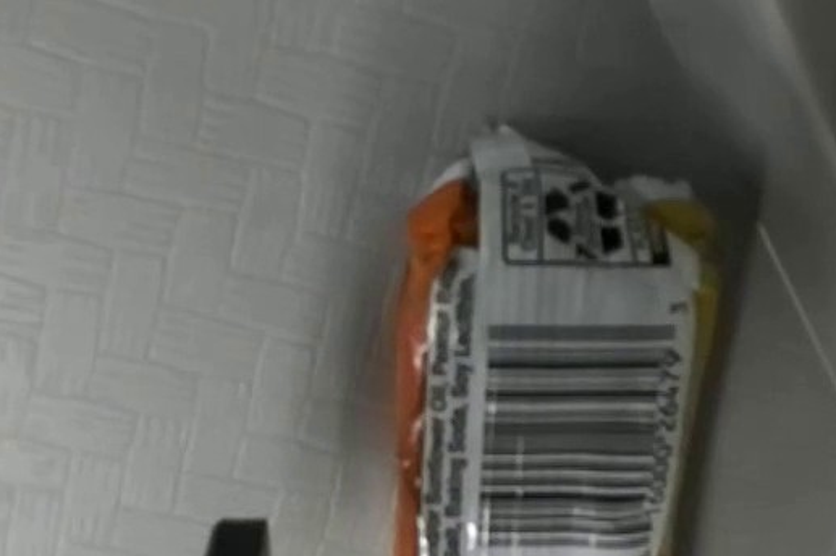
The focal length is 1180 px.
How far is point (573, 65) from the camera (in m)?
0.17
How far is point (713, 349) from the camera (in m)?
0.18
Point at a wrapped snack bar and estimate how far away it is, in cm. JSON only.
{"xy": [558, 505], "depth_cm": 16.2}
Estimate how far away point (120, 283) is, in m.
0.18
